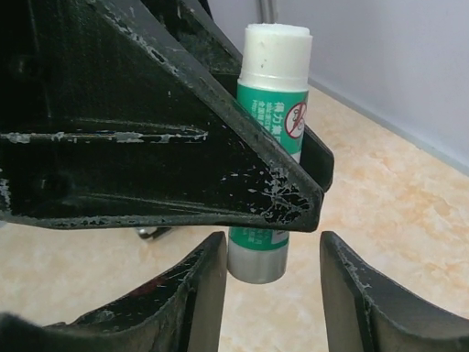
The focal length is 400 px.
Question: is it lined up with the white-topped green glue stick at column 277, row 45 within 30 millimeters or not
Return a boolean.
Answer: false

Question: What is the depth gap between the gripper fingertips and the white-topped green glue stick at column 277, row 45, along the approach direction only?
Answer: 0.008 meters ahead.

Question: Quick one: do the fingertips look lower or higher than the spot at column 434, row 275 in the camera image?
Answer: The fingertips are higher in the camera image.

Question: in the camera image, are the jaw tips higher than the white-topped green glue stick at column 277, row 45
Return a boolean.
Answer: False.

